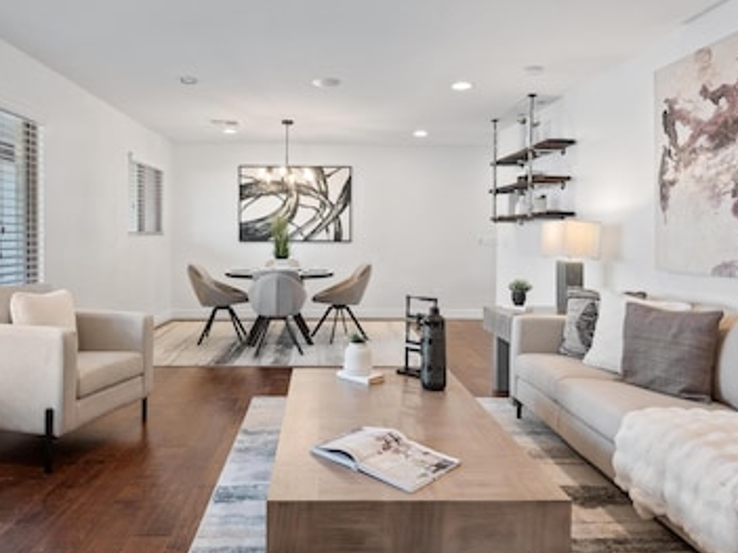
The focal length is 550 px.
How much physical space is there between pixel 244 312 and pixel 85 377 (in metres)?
4.46

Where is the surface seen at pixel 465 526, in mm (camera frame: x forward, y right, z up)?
(1559, 253, -669)

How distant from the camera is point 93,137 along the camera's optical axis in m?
4.58

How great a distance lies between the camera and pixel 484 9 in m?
2.87

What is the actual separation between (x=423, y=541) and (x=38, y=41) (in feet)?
11.6

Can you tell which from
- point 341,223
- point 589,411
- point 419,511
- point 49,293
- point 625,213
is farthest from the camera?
point 341,223

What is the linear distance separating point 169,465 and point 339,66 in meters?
2.76

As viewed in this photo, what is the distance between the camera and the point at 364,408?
230cm

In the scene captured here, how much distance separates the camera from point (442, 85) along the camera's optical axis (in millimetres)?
4314

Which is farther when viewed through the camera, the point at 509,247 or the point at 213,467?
the point at 509,247

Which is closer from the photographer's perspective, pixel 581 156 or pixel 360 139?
pixel 581 156

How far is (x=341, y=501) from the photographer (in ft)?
5.04

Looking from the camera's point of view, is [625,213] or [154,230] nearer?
[625,213]

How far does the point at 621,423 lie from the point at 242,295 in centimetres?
406

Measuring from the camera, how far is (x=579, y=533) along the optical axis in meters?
2.21

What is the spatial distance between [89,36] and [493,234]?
5511mm

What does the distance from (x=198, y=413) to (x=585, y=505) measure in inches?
89.3

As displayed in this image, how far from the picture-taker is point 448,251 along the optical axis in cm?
746

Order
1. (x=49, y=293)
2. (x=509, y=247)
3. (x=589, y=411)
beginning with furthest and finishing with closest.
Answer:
(x=509, y=247) > (x=49, y=293) > (x=589, y=411)

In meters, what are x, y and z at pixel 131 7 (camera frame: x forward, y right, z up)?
(2.75, -1.26, 1.42)

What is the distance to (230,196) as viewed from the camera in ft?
23.3

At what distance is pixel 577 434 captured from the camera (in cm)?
266

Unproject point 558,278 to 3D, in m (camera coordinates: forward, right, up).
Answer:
(4.29, 1.41, 0.00)
